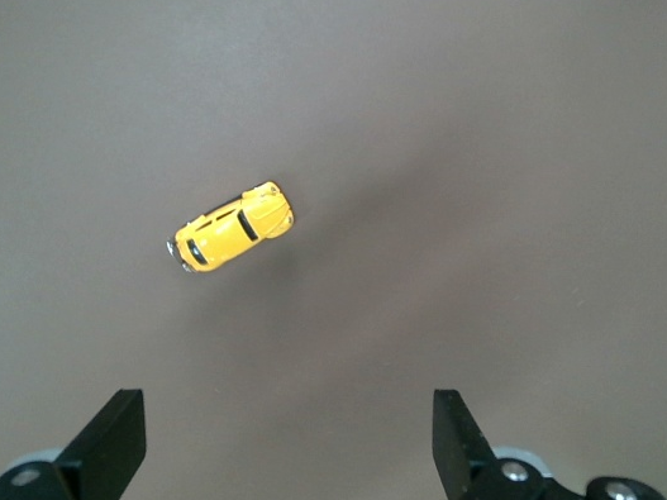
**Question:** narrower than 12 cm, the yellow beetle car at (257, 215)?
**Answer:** yes

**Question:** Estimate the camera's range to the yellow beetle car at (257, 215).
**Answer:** 42.9 cm

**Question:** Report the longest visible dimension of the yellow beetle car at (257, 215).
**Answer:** 11.8 cm

